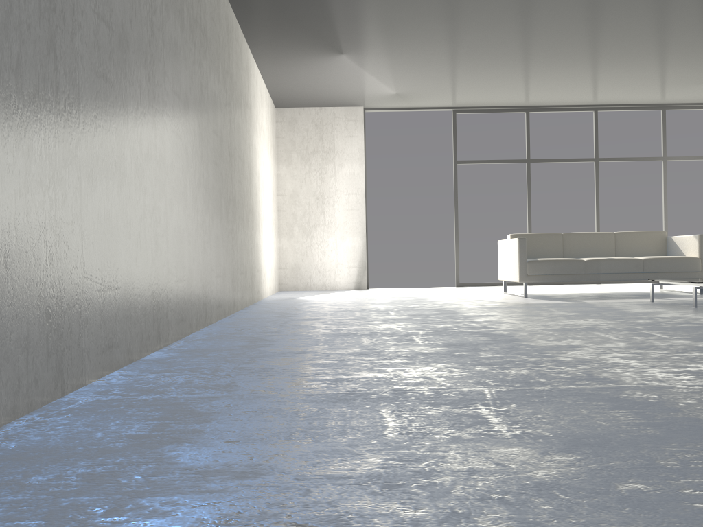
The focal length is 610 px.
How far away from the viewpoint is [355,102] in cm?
809

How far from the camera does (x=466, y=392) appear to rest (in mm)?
1824

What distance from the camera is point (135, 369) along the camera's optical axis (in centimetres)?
233

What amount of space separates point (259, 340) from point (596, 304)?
10.2 feet

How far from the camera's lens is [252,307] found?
5.39m

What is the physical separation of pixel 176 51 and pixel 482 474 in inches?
113

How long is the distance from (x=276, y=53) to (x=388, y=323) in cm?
354

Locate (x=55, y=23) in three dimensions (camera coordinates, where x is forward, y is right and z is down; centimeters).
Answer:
(187, -91, -74)

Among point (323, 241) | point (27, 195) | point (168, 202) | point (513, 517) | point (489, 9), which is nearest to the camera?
point (513, 517)

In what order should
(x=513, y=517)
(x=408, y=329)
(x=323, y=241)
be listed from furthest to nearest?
(x=323, y=241)
(x=408, y=329)
(x=513, y=517)

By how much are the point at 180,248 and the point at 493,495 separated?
8.40 feet

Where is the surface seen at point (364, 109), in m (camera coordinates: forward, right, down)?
(8.42, 0.18, -2.13)

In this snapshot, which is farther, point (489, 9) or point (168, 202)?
point (489, 9)

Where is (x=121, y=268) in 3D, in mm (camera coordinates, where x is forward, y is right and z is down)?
(2392, -902, 20)

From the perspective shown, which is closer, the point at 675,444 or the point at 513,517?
the point at 513,517

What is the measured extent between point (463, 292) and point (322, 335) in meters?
4.07

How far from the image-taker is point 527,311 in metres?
4.51

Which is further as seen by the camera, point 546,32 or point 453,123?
point 453,123

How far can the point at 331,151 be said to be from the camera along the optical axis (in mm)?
8301

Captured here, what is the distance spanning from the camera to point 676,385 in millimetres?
1862

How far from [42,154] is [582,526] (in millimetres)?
1676

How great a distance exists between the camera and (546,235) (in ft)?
21.5

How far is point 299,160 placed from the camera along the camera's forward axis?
327 inches
